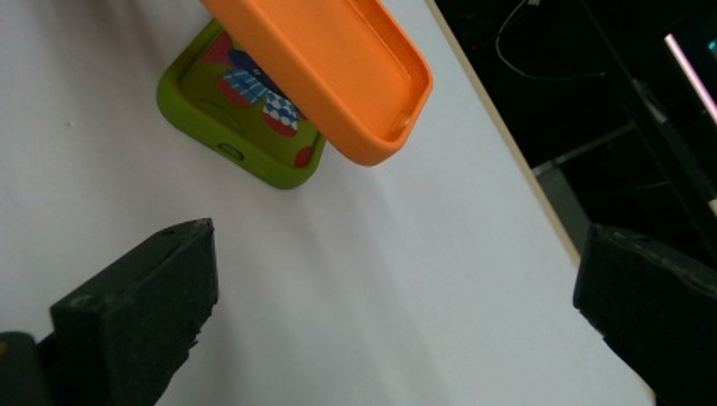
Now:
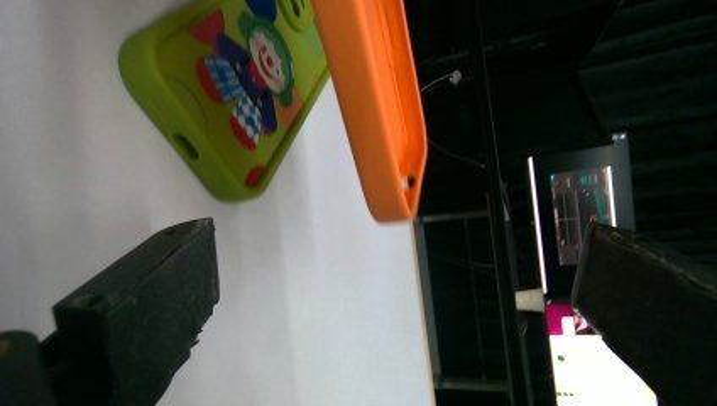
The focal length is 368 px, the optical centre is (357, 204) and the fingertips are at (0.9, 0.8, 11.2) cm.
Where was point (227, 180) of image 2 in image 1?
[277, 168]
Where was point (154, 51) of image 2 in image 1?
[176, 84]
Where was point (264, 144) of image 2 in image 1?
[305, 127]
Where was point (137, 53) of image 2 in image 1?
[165, 90]
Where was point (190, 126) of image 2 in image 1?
[226, 133]
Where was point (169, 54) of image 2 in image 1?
[190, 83]
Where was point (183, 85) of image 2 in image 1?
[210, 103]
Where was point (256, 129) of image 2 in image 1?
[291, 117]
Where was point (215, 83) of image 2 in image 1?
[239, 92]
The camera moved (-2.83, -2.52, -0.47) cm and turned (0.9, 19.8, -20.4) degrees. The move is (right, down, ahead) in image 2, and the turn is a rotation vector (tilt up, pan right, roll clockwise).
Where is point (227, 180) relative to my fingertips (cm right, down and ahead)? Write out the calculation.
Same point in image 1: (277, 168)
Lens distortion: small
Corrected for the turn = (277, 168) rotated by (-0.9, -19.8, 20.4) degrees = (150, 115)
Shift in x = 150 - 227 = -77 px
Pixels from centre = 150 - 357 = -207 px
Depth = (focal length * move right - pixels from centre * move ahead) / shift = (368 * (-2.83) - (-207) * (-0.47)) / (-77) = (-1041.44 - 97.29) / (-77) = -1138.73 / (-77) = 14.8 cm
Right of the camera = (x - centre x) * depth / focal length = (227 - 357) * 14.8 / 368 = -5.2 cm
Down from the camera = (y - centre y) * depth / focal length = (180 - 204) * 14.8 / 368 = -1.0 cm
From the fingertips = (right, down, depth) - fingertips = (-5.2, -1.0, 14.8) - (0.9, 0.8, 11.2) = (-6.1, -1.8, 3.6) cm
If I closed now, would that point be between the fingertips? no
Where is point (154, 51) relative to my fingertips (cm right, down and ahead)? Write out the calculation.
Same point in image 1: (176, 84)
Lens distortion: small
Corrected for the turn = (176, 84) rotated by (-0.9, -19.8, 20.4) degrees = (57, -34)
Shift in x = 57 - 154 = -97 px
Pixels from centre = 57 - 357 = -300 px
Depth = (focal length * move right - pixels from centre * move ahead) / shift = (368 * (-2.83) - (-300) * (-0.47)) / (-97) = (-1041.44 - 141) / (-97) = -1182.44 / (-97) = 12.2 cm
Right of the camera = (x - centre x) * depth / focal length = (154 - 357) * 12.2 / 368 = -6.7 cm
Down from the camera = (y - centre y) * depth / focal length = (51 - 204) * 12.2 / 368 = -5.1 cm
From the fingertips = (right, down, depth) - fingertips = (-6.7, -5.1, 12.2) - (0.9, 0.8, 11.2) = (-7.6, -5.9, 1.0) cm
If I closed now, would that point be between the fingertips? no
